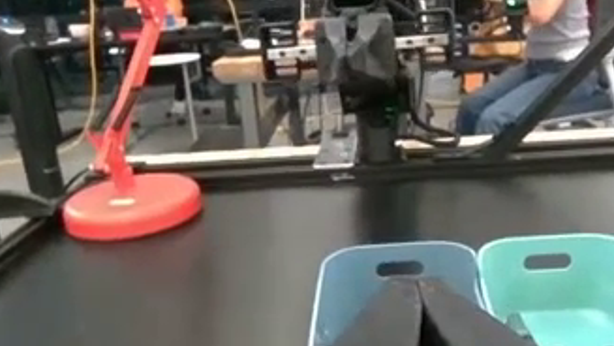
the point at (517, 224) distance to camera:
22.3 in
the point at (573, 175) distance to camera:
26.6 in
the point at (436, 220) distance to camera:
23.5 in
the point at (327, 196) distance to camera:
27.3 in
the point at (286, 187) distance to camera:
28.9 in
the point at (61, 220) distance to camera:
27.4 in
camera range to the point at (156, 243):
24.2 in
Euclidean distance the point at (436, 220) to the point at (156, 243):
11.0 in
